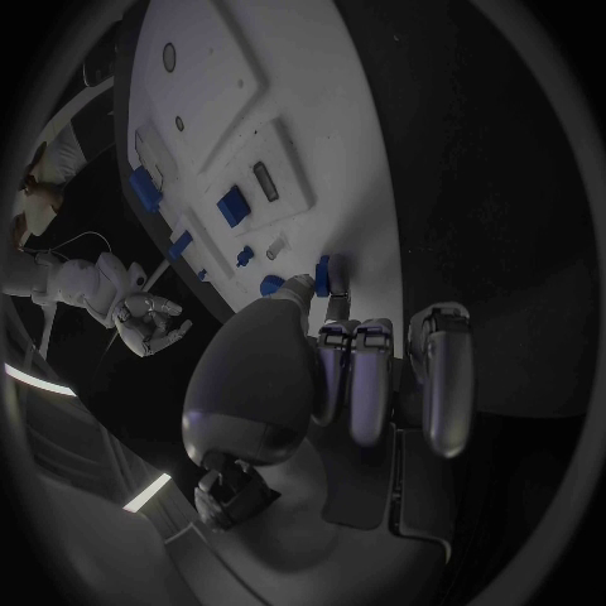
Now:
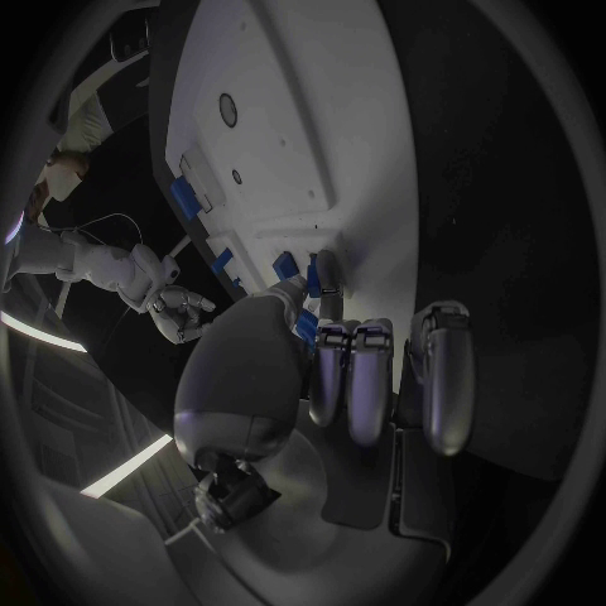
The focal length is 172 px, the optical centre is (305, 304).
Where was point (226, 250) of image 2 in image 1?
[185, 233]
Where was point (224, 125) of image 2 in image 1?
[165, 74]
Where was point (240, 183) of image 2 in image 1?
[183, 129]
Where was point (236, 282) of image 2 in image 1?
[202, 275]
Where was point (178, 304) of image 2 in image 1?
[143, 312]
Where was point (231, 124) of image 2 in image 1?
[171, 68]
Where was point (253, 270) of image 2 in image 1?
[213, 248]
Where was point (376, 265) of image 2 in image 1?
[328, 138]
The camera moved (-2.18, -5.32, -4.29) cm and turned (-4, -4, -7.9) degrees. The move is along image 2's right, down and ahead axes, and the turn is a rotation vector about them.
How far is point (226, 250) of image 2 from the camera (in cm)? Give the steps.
Match in image 1: (185, 233)
Lens distortion: too large to triangulate
Depth by eye ≈ 25.5 cm
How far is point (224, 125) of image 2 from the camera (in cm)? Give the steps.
Match in image 1: (165, 74)
Lens distortion: too large to triangulate
Depth by eye ≈ 9.8 cm
